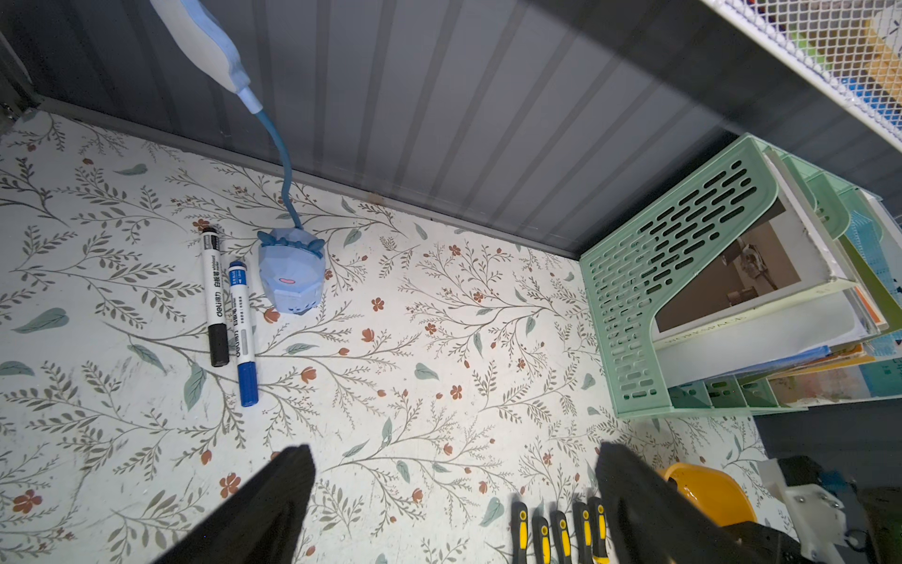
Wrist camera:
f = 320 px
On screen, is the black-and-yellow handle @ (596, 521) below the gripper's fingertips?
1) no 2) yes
2)

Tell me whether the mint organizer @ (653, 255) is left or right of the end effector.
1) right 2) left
1)

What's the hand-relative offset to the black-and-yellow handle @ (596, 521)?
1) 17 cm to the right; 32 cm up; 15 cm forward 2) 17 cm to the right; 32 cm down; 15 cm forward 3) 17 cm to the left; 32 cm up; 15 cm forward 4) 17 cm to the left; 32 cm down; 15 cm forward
2)

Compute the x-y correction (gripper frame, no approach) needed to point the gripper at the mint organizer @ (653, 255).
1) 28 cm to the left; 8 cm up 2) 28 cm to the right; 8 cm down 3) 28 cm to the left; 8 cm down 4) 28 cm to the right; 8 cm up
2)

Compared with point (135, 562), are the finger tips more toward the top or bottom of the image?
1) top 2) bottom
1)

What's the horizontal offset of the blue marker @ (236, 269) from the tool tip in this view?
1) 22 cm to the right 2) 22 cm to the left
2)

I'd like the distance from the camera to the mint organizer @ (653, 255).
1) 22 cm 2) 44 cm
2)

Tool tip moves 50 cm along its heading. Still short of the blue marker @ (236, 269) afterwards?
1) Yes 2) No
2)

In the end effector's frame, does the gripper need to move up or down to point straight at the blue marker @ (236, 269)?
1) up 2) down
2)

